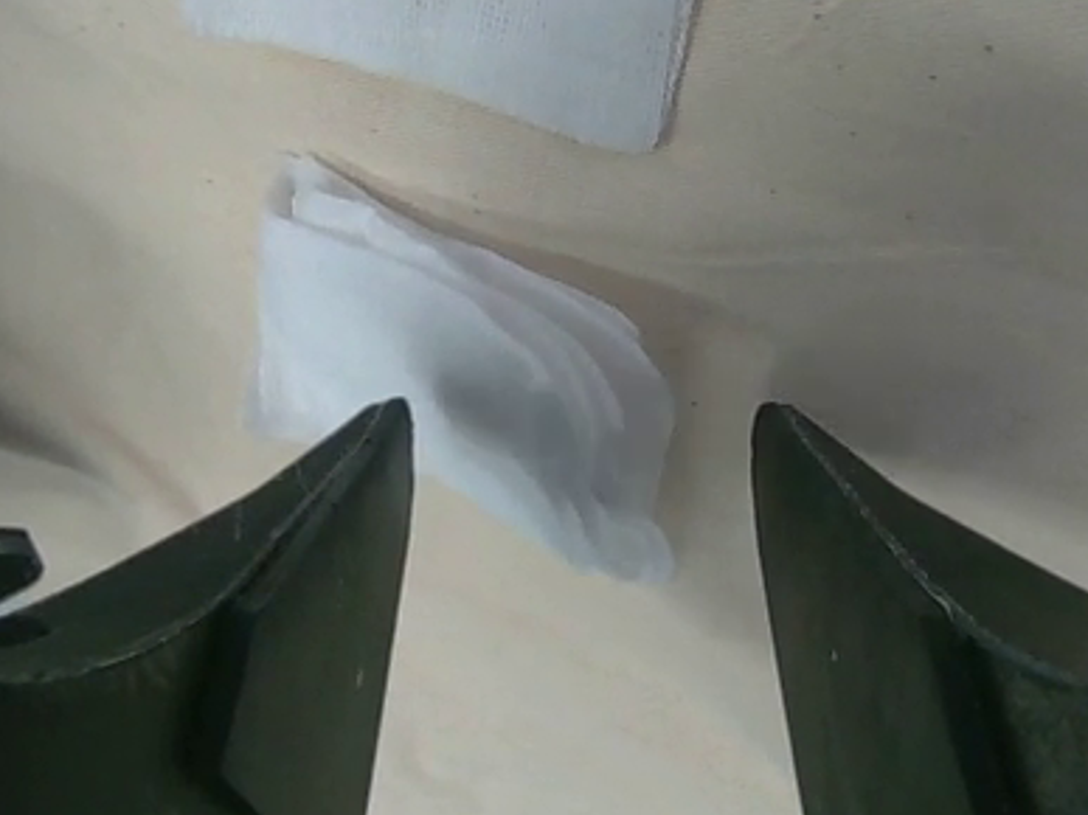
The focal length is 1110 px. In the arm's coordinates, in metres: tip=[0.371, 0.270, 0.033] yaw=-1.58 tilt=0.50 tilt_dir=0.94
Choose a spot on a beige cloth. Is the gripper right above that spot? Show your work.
Beige cloth: at (1058, 172)
Going straight down, the gripper lands at: (624, 366)
Offset right in the image ≈ 0.051 m
Offset up in the image ≈ 0.042 m
Image right, in the arm's axes = (cos(yaw), sin(yaw)) = (cos(-1.58), sin(-1.58)) = (-0.009, -1.000)
Image up, in the arm's axes = (-sin(yaw), cos(yaw)) = (1.000, -0.009)
Move = offset right · image right + offset up · image up = 0.051 · (-0.009, -1.000) + 0.042 · (1.000, -0.009) = (0.042, -0.051) m
New position = tip + move = (0.371, 0.270) + (0.042, -0.051) = (0.413, 0.219) m
Length of the move = √(0.042² + (-0.051)²) = 0.066 m
Lined up (within 0.02 m)? 0.066 ≥ 0.02, so no
